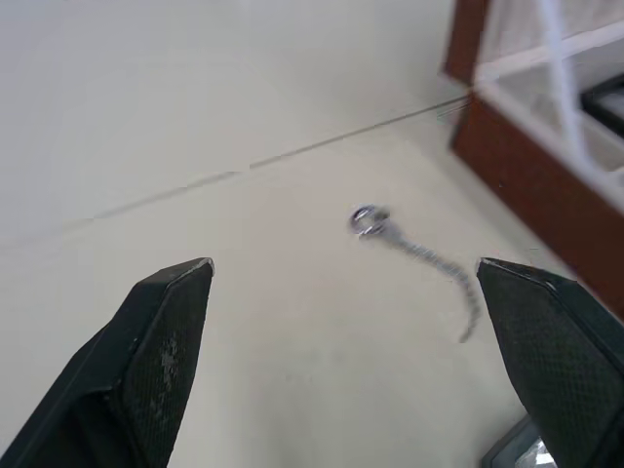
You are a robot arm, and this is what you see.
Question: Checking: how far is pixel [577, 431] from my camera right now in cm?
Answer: around 6.4 centimeters

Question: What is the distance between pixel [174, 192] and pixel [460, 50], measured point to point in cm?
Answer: around 21.3 centimeters

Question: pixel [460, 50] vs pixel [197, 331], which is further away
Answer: pixel [460, 50]

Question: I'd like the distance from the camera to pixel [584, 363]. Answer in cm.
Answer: around 6.2 centimeters

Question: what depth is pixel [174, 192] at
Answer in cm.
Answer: around 27.2 centimeters

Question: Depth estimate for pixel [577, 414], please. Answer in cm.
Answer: around 6.4 centimeters

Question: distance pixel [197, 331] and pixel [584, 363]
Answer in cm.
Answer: around 7.6 centimeters

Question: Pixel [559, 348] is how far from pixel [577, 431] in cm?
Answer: around 1.3 centimeters

